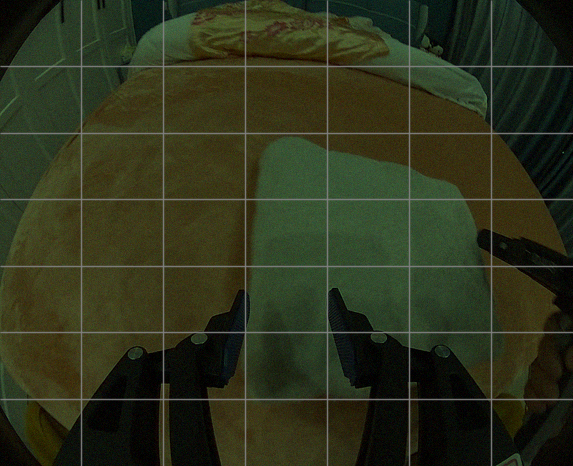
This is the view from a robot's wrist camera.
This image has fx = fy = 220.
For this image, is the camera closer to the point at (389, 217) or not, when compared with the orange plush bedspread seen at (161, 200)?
yes
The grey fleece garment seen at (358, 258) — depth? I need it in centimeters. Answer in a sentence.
Along the camera's viewing axis, the grey fleece garment seen at (358, 258) is 17 centimetres out.
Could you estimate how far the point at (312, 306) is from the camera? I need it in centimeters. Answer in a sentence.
Along the camera's viewing axis, the point at (312, 306) is 15 centimetres out.
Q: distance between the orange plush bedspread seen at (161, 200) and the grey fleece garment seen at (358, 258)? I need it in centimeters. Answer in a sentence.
The real-world distance between the orange plush bedspread seen at (161, 200) and the grey fleece garment seen at (358, 258) is approximately 24 centimetres.
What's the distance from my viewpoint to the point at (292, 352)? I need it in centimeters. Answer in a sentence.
The point at (292, 352) lies at roughly 13 centimetres from the camera.
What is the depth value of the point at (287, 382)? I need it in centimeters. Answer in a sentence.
The camera is separated from the point at (287, 382) by 12 centimetres.
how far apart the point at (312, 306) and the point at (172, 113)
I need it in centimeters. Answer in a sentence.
Taking depth into account, the point at (312, 306) and the point at (172, 113) are 47 centimetres apart.
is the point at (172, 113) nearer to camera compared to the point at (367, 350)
no
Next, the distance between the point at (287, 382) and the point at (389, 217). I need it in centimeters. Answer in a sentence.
As the crow flies, the point at (287, 382) to the point at (389, 217) is 16 centimetres.
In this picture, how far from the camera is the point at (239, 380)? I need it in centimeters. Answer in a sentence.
The range from the camera to the point at (239, 380) is 16 centimetres.
